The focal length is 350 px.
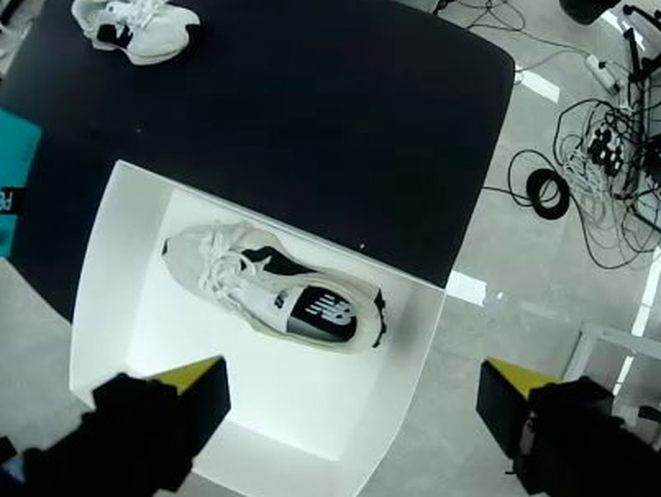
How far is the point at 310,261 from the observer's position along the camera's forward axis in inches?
17.50

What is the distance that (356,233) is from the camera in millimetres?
443

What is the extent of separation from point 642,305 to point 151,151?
1.847 m

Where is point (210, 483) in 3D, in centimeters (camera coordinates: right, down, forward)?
(-56.4, 107.2, 125.1)

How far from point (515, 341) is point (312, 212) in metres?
1.088

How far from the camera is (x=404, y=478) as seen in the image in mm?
1180

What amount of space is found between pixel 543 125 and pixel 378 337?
4.154ft

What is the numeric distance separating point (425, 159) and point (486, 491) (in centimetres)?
150.4

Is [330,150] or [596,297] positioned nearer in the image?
[330,150]

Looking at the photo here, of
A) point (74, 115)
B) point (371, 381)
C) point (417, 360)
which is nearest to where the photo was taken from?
point (417, 360)

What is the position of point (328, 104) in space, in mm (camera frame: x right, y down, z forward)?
(-4, -199, 450)

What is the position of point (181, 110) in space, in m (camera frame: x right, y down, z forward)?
(-0.233, -0.211, 0.470)

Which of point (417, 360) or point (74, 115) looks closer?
point (417, 360)

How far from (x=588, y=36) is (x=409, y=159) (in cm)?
162.0

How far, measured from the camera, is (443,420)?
3.841ft

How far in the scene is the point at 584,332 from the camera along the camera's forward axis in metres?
1.093

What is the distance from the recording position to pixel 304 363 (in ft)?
1.470

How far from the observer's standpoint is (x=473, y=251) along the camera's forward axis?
3.842ft

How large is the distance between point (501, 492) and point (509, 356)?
70.7cm

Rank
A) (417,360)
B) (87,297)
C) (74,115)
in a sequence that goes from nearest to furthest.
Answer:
(417,360), (87,297), (74,115)

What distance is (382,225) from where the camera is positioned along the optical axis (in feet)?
1.446

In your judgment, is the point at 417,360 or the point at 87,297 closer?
the point at 417,360

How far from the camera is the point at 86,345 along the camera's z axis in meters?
0.354
